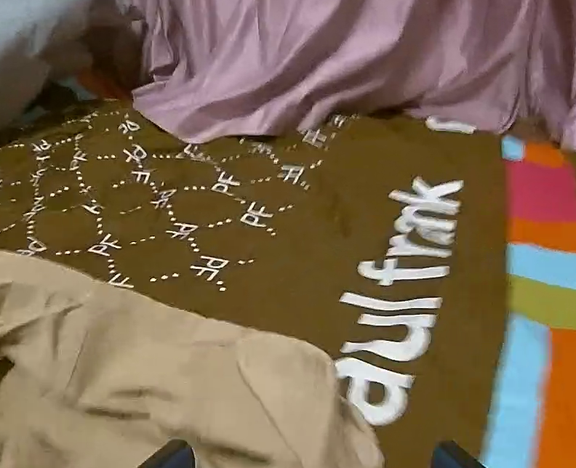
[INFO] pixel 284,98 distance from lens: 28.1 in
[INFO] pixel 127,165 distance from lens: 24.2 in
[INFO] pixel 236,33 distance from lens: 31.5 in
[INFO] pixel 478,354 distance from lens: 13.1 in
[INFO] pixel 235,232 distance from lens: 18.9 in
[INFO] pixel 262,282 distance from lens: 16.2 in
